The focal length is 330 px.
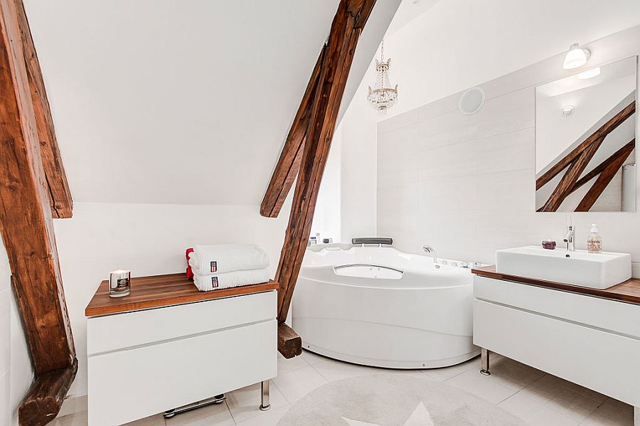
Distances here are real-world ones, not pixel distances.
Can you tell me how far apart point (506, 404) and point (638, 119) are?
1.90 metres

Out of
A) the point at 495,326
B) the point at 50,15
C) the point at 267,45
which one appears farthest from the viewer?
the point at 495,326

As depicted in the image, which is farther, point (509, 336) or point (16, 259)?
point (509, 336)

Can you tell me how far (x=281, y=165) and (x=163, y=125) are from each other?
746 mm

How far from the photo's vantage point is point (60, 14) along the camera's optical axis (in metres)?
1.20

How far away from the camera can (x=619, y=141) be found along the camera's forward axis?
2109 mm

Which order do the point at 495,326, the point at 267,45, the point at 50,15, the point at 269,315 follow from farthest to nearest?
the point at 495,326 > the point at 269,315 > the point at 267,45 > the point at 50,15

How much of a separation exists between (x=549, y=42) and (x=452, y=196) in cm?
137

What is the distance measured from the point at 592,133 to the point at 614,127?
116mm

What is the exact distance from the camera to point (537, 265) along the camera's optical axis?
2029 mm

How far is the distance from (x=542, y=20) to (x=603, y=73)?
0.65 metres

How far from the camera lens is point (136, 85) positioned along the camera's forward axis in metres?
1.50

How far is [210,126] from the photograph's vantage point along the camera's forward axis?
181cm

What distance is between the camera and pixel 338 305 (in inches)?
99.0

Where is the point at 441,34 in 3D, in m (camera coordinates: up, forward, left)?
(1.75, 3.25, -1.19)

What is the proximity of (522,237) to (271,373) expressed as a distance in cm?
210

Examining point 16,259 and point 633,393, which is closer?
point 16,259

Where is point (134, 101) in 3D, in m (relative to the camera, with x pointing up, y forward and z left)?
(0.52, 1.56, 0.87)

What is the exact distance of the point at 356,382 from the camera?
2197 mm

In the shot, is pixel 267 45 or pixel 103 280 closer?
pixel 267 45

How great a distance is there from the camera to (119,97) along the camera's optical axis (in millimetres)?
1522

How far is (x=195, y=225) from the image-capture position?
225 centimetres

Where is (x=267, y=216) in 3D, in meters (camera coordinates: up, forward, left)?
(-0.03, 2.50, 0.39)
